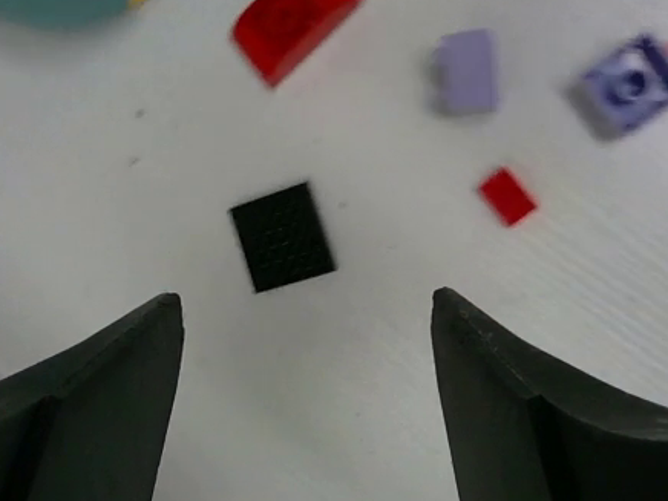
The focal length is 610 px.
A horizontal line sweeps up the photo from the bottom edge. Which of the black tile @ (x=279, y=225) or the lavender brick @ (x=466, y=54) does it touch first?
The black tile

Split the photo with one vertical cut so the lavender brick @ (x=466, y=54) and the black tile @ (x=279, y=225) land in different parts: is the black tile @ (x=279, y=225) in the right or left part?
Left

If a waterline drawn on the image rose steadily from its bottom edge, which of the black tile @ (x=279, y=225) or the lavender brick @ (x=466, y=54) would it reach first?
The black tile

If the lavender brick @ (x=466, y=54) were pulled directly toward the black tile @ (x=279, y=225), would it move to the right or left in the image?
Left

